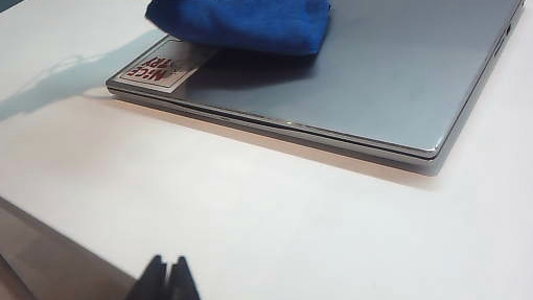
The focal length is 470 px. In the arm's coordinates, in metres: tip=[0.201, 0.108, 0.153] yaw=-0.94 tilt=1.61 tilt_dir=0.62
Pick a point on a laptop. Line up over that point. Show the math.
Laptop: pixel (387, 73)
Where the gripper would land: below the picture
Gap right in the picture ≈ 0.106 m
Gap up in the picture ≈ 0.250 m
Picture right, in the arm's axes = (cos(yaw), sin(yaw)) = (cos(-0.94), sin(-0.94)) = (0.590, -0.808)
Picture up, in the arm's axes = (-sin(yaw), cos(yaw)) = (0.808, 0.590)
Move = gap right * picture right + gap up * picture up = 0.106 * (0.590, -0.808) + 0.250 * (0.808, 0.590) = (0.265, 0.062) m
Goal = tip + move = (0.201, 0.108) + (0.265, 0.062) = (0.466, 0.170) m
Length of the move = sqrt(0.265^2 + 0.062^2) = 0.272 m
Lined up already (within 0.02 m)? 0.272 >= 0.02, so no
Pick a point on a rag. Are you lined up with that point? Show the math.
Rag: pixel (246, 15)
Where the gripper would land: below the picture
Gap right in the picture ≈ 0.009 m
Gap up in the picture ≈ 0.380 m
Picture right, in the arm's axes = (cos(yaw), sin(yaw)) = (cos(-0.94), sin(-0.94)) = (0.590, -0.808)
Picture up, in the arm's axes = (-sin(yaw), cos(yaw)) = (0.808, 0.590)
Move = gap right * picture right + gap up * picture up = 0.009 * (0.590, -0.808) + 0.380 * (0.808, 0.590) = (0.312, 0.217) m
Goal = tip + move = (0.201, 0.108) + (0.312, 0.217) = (0.513, 0.325) m
Length of the move = sqrt(0.312^2 + 0.217^2) = 0.380 m
Lined up (within 0.02 m)? 0.380 >= 0.02, so no
